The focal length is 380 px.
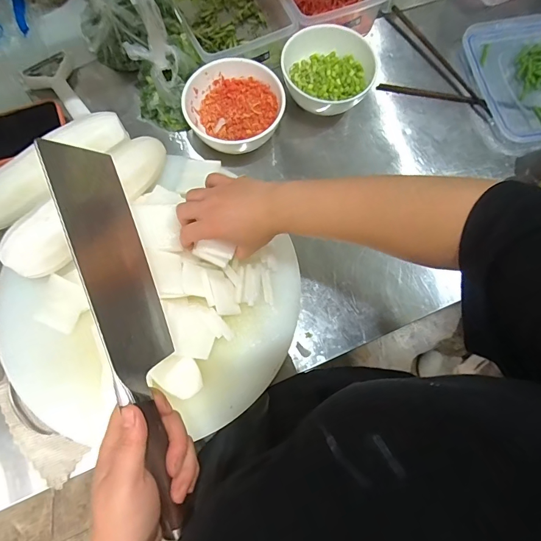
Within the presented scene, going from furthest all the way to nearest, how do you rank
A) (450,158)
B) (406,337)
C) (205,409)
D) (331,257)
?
1. (406,337)
2. (450,158)
3. (331,257)
4. (205,409)

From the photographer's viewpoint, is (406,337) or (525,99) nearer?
(525,99)

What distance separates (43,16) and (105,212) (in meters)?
0.535

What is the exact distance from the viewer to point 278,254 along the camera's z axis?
1.585ft

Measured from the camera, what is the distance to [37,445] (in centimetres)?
45.5

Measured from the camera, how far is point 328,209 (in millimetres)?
334

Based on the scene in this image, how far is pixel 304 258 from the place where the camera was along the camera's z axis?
51.4cm

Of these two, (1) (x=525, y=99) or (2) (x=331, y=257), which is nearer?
(2) (x=331, y=257)

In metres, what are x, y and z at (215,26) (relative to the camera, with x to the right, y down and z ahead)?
(-0.092, -0.406, 0.630)

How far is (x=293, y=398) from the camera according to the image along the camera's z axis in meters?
0.377

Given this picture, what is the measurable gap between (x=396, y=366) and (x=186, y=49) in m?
1.087

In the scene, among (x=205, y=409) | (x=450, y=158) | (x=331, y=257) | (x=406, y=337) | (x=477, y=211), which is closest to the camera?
(x=477, y=211)

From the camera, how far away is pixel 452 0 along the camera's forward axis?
2.216 feet

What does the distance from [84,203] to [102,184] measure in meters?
0.033

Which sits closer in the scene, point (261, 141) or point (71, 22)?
point (261, 141)

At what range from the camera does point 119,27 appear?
0.562 m

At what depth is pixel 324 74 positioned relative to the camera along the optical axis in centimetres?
56.1

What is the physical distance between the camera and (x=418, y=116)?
61.0cm

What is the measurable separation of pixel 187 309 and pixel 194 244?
3.05 inches

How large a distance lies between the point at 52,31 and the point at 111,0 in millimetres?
153

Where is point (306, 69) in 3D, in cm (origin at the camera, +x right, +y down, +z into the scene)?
(5.4, -30.0, 56.6)

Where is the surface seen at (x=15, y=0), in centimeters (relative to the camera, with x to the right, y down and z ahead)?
(-41.4, -43.8, 61.5)

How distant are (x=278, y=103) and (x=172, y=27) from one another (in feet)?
0.627
